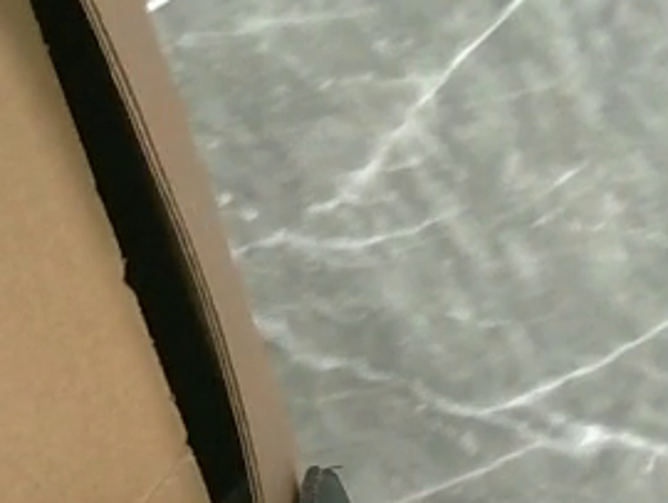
Q: The surface at (246, 167) — depth?
A: 0.359 m
Q: Work out how far the surface at (87, 491) is from the camera's viewpoint.
A: 0.135 m
Q: Estimate depth: the surface at (632, 412).
A: 0.401 m
